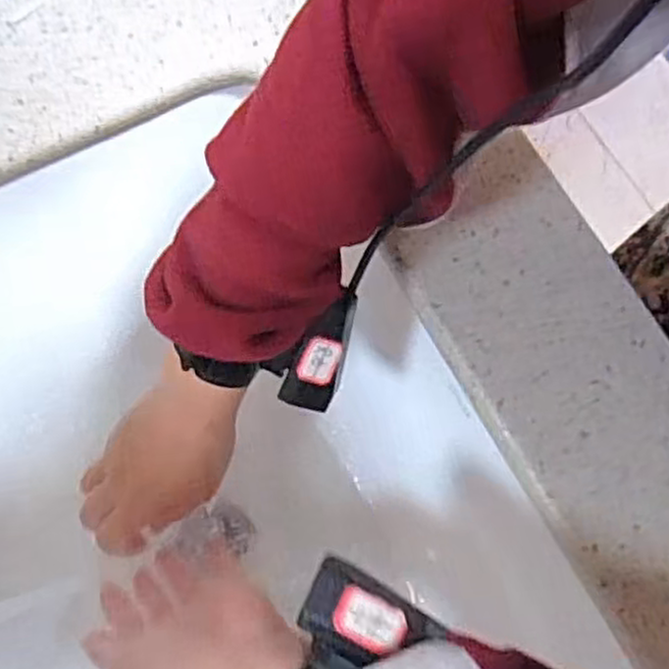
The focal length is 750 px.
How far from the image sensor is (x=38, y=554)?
0.53m

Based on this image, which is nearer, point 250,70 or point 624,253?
point 250,70

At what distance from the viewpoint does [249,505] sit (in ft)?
1.83

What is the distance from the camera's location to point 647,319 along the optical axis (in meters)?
0.47

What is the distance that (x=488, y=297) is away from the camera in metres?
0.47

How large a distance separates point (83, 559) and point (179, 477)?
0.509ft

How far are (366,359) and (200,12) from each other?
0.901 ft

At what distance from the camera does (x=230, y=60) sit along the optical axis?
0.51 meters

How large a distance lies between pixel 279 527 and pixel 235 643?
0.668ft

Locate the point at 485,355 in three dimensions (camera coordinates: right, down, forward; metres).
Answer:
(0.090, 0.012, 0.461)

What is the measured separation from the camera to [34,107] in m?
0.49

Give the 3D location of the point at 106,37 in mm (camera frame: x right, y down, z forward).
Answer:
(-162, -211, 512)

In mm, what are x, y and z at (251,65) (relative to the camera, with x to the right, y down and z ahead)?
(-58, -187, 508)

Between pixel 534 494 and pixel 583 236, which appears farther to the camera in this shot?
pixel 583 236

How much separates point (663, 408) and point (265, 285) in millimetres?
256

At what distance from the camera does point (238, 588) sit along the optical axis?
40.6 cm

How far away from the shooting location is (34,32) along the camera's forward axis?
51.0 centimetres

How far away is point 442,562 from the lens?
1.762ft

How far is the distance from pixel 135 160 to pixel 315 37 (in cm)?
29.3

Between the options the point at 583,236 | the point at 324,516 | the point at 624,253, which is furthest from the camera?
the point at 624,253

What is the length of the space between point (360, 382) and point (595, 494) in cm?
17.7

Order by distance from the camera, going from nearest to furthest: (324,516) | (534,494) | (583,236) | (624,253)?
(534,494), (583,236), (324,516), (624,253)

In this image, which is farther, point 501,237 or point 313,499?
point 313,499
